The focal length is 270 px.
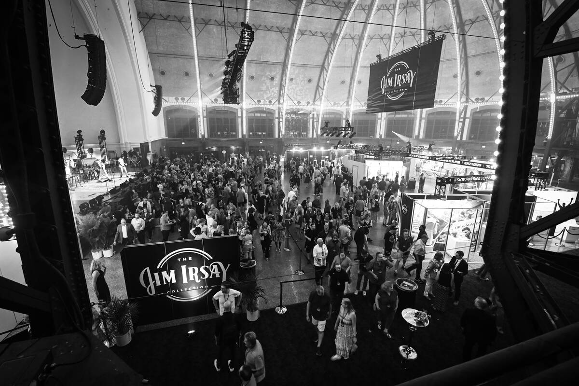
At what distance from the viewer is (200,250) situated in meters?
5.65

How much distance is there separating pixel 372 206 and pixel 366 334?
7.09 meters

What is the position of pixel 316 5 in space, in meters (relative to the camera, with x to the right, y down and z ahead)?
(2.49, -17.14, 24.30)

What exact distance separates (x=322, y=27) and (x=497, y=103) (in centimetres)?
1765

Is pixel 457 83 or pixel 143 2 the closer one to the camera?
pixel 143 2

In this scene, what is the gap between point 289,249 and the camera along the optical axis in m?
9.02

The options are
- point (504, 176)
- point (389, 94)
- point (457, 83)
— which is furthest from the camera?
point (457, 83)

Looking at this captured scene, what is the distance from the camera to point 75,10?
14.5 metres

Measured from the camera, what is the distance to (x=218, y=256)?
19.0 ft

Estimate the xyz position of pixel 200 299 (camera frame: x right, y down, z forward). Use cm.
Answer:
(-194, 234, 585)

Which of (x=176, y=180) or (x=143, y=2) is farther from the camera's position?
(x=143, y=2)

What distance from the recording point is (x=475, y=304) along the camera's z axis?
4305mm

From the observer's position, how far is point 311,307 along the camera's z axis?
4852mm

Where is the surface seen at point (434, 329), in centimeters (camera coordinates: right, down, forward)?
(301, 283, 554)

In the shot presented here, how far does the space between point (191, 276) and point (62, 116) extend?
16.4 meters

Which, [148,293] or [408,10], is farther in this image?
[408,10]

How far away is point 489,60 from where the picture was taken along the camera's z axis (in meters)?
23.1

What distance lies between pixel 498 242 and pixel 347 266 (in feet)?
11.8

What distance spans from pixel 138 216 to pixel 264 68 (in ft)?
79.3

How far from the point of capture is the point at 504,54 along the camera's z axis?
2.47m

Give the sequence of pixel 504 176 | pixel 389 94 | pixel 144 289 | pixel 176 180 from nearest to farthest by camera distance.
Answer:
1. pixel 504 176
2. pixel 144 289
3. pixel 389 94
4. pixel 176 180

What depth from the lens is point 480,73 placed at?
2423 cm

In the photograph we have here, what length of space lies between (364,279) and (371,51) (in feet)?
93.5
